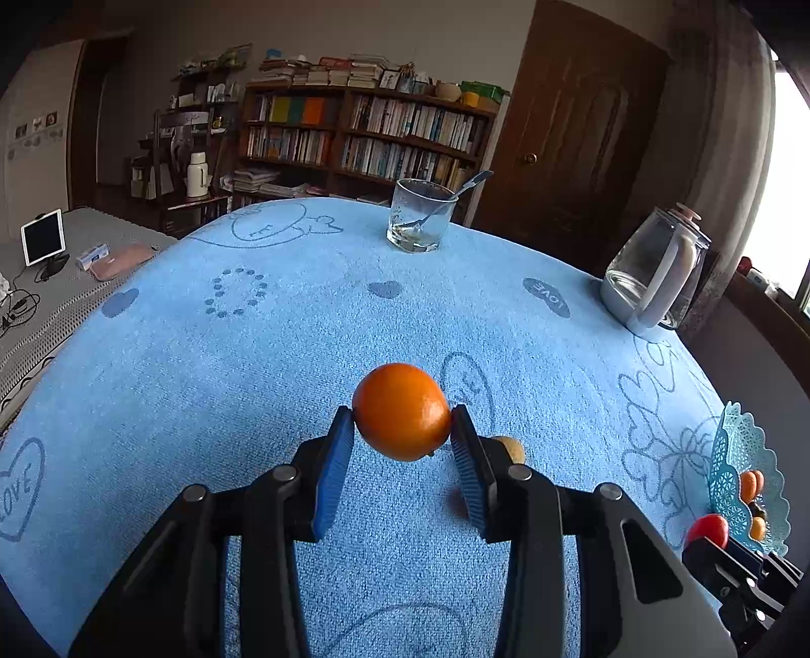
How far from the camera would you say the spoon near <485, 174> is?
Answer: 28.6 cm.
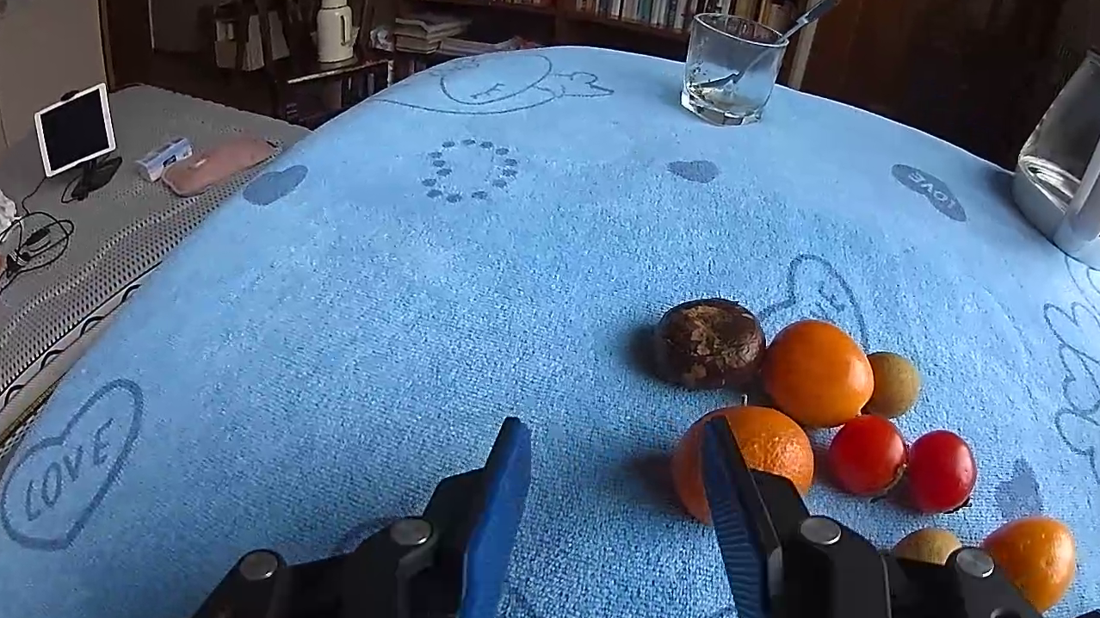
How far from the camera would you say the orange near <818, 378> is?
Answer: 16.6 cm.
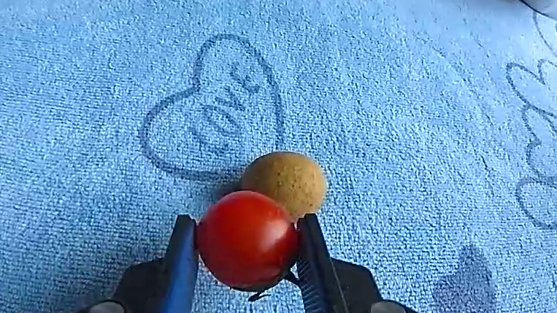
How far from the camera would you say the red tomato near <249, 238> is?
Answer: 10.9 cm.
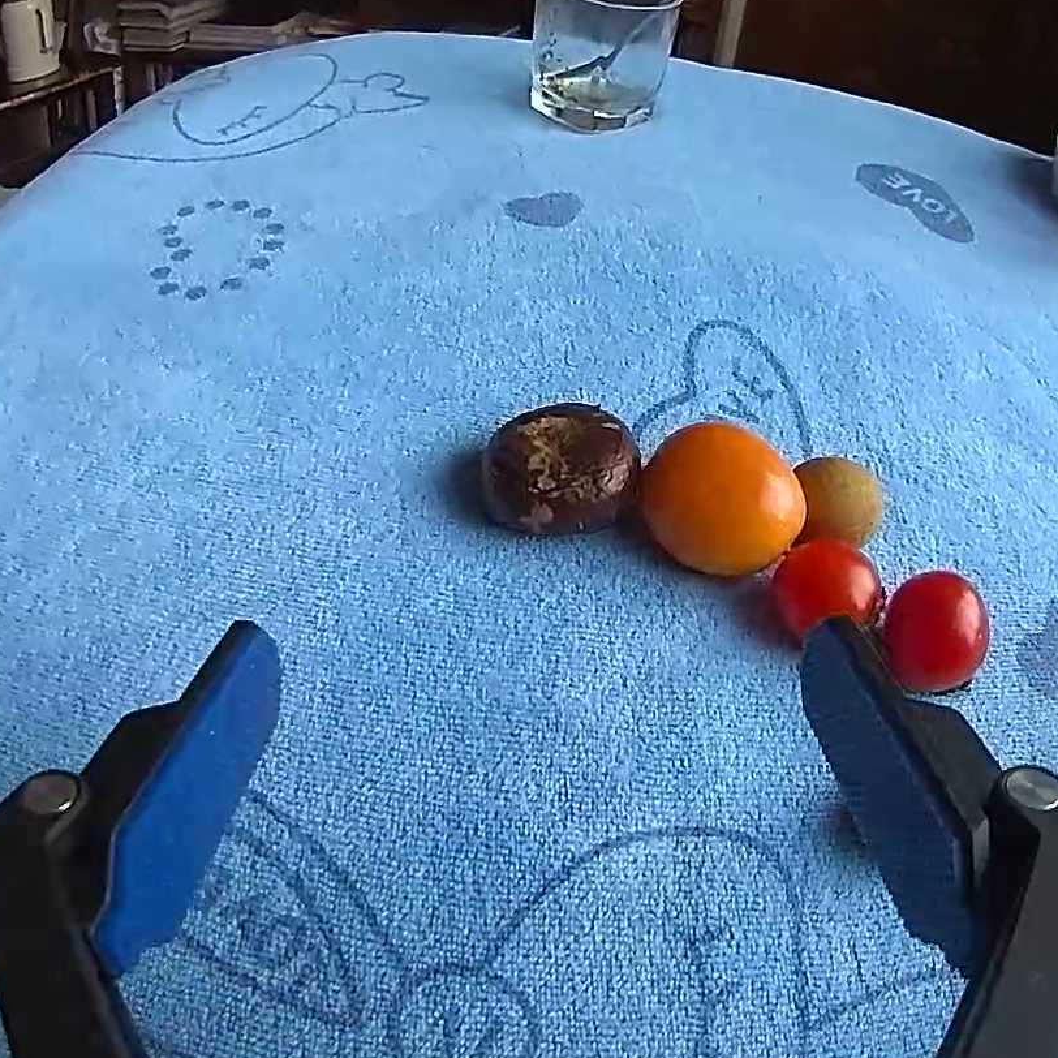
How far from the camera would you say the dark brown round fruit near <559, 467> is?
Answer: 19.0 cm.
